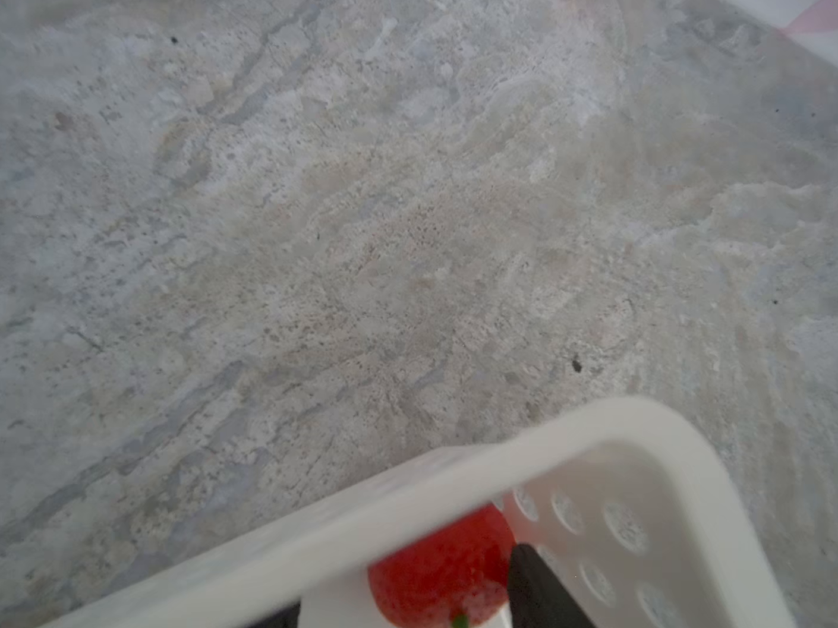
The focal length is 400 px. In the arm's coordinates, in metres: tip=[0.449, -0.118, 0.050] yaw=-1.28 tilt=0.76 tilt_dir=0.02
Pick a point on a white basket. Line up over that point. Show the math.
White basket: at (401, 502)
Spot straight below the gripper: (404, 558)
Offset right in the picture ≈ -0.013 m
Offset up in the picture ≈ 0.017 m
Picture right, in the arm's axes = (cos(yaw), sin(yaw)) = (cos(-1.28), sin(-1.28)) = (0.287, -0.958)
Picture up, in the arm's axes = (-sin(yaw), cos(yaw)) = (0.958, 0.287)
Move = offset right * picture right + offset up * picture up = -0.013 * (0.287, -0.958) + 0.017 * (0.958, 0.287) = (0.013, 0.017) m
Target = tip + move = (0.449, -0.118) + (0.013, 0.017) = (0.462, -0.101) m
Distance to move = sqrt(0.013^2 + 0.017^2) = 0.021 m
Lined up before moving (within 0.02 m)? 0.021 >= 0.02, so no
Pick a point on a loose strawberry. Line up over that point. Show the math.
Loose strawberry: at (438, 577)
Spot straight below the gripper: (404, 558)
Offset right in the picture ≈ 0.007 m
Offset up in the picture ≈ -0.004 m
Picture right, in the arm's axes = (cos(yaw), sin(yaw)) = (cos(-1.28), sin(-1.28)) = (0.287, -0.958)
Picture up, in the arm's axes = (-sin(yaw), cos(yaw)) = (0.958, 0.287)
Move = offset right * picture right + offset up * picture up = 0.007 * (0.287, -0.958) + (-0.004) * (0.958, 0.287) = (-0.002, -0.008) m
Target = tip + move = (0.449, -0.118) + (-0.002, -0.008) = (0.447, -0.126) m
Distance to move = sqrt((-0.002)^2 + (-0.008)^2) = 0.008 m
Lined up before moving (within 0.02 m)? 0.008 < 0.02, so yes
